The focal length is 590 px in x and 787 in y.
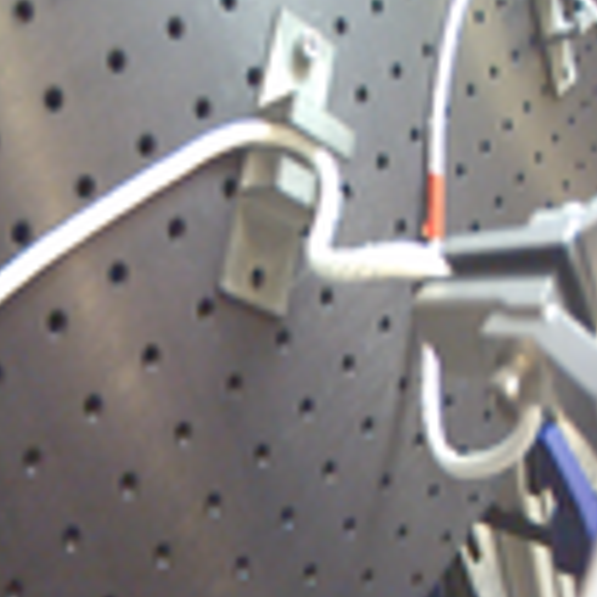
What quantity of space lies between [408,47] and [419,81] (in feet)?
0.045

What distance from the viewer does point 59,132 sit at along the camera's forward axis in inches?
7.08

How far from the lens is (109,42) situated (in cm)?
18.8

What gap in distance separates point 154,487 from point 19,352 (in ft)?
0.198

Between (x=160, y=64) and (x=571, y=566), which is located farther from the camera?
(x=571, y=566)

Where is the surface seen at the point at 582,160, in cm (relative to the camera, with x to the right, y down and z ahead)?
(19.5, -7.2, 37.0)

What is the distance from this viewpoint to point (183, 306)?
8.18 inches

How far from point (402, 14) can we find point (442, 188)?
66 mm

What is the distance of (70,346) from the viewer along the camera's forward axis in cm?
18.4

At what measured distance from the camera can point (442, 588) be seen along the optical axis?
1.460 feet

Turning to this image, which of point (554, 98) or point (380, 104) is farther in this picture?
point (554, 98)

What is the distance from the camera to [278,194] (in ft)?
0.663

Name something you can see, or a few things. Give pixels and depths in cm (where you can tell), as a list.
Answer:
- cable (109, 205)
- fixture (554, 30): 34.2 cm

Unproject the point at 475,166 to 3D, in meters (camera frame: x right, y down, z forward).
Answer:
(0.094, -0.053, 0.301)

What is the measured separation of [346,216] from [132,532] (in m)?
0.130

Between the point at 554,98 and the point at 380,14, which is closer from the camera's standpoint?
the point at 380,14

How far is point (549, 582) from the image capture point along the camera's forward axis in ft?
1.292

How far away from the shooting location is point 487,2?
30.6 centimetres
